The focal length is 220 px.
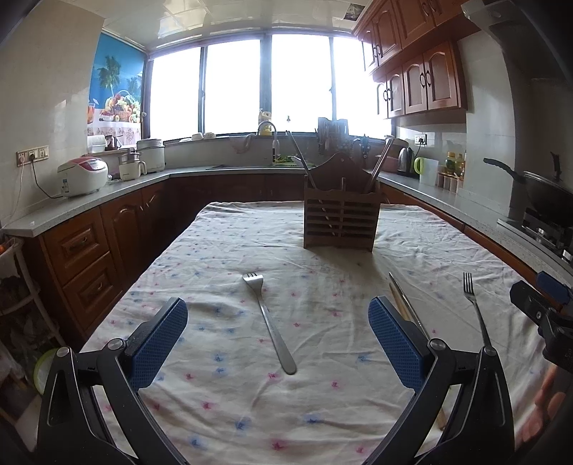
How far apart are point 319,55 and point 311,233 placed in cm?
224.8

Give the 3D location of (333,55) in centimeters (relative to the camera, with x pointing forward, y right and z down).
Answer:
(164.6, 58.5, -182.2)

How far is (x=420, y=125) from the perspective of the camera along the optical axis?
4.651 ft

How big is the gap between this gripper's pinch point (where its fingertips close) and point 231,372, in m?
0.111

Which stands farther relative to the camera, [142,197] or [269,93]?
[269,93]

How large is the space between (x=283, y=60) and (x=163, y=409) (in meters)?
2.490

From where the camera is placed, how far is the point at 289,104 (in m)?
1.883

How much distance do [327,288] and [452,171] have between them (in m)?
1.373

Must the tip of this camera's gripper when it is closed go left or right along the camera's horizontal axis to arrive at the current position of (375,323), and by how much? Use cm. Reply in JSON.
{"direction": "right", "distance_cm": 5.2}

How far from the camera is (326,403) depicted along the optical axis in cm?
14.3

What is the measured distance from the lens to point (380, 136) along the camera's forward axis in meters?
1.924

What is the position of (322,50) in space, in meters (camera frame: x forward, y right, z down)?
(1.643, 0.479, -1.891)

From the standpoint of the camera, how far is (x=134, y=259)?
108.0cm

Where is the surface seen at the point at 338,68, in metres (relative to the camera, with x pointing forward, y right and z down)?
(1.712, 0.634, -1.692)

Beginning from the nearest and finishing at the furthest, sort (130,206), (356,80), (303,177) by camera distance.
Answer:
(130,206) < (303,177) < (356,80)

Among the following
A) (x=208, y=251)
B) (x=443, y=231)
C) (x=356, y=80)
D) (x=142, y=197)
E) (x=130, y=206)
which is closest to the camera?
(x=208, y=251)

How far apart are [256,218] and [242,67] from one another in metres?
2.034

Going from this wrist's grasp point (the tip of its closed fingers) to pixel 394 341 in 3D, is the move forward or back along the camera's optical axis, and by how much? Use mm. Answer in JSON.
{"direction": "back", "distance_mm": 53}

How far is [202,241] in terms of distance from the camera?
0.454 metres

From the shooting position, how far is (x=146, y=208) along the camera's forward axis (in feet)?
3.896

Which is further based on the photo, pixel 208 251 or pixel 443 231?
pixel 443 231

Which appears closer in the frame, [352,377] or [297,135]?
[352,377]

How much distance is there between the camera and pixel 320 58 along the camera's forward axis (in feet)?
5.514

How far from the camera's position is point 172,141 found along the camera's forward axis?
1979 millimetres

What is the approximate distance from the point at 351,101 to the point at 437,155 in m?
1.037

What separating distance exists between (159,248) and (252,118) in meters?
1.482

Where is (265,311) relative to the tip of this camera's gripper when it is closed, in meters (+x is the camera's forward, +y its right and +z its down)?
(0.128, -0.012, 0.059)
